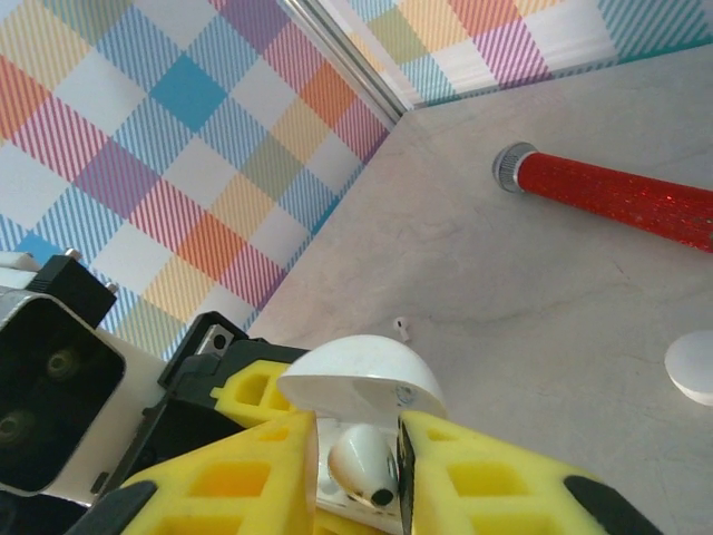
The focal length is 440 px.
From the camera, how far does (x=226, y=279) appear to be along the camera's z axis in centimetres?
76.8

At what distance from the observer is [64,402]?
118 mm

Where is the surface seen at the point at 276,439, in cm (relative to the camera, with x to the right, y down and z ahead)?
(-1.3, 3.0, 7.8)

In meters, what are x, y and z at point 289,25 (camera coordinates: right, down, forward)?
(-0.107, -0.421, 0.751)

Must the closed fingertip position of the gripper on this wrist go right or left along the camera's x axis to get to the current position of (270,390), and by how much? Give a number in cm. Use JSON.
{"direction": "left", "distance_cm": 2.6}

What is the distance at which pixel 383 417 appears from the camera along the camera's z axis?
0.107 metres

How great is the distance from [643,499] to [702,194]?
0.198 metres

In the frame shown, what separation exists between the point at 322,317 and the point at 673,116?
0.441 m

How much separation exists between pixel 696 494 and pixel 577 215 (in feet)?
0.781

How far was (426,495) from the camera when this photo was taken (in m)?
0.062

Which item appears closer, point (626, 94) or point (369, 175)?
point (626, 94)

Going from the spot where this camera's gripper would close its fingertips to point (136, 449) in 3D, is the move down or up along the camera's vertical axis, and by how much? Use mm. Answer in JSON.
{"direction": "down", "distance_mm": 23}

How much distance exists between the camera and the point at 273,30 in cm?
74.0

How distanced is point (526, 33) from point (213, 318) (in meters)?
0.561

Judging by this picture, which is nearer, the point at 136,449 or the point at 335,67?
the point at 136,449

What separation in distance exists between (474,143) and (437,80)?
197mm

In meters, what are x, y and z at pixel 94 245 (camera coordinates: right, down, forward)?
(-0.390, -0.035, 0.660)

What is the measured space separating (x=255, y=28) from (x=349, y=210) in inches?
13.40

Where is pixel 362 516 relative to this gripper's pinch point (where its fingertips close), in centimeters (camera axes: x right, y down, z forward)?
(0.1, 2.3, 0.9)

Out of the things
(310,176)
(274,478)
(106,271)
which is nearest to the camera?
(274,478)

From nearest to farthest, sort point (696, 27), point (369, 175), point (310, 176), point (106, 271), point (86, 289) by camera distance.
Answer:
1. point (86, 289)
2. point (696, 27)
3. point (106, 271)
4. point (369, 175)
5. point (310, 176)

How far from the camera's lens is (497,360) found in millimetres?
368

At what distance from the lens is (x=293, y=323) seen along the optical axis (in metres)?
0.647

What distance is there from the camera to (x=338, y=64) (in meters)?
0.803

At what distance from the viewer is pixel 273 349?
0.144 metres

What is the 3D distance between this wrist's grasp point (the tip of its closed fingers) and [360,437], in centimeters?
0.5

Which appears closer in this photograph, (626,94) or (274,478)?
(274,478)
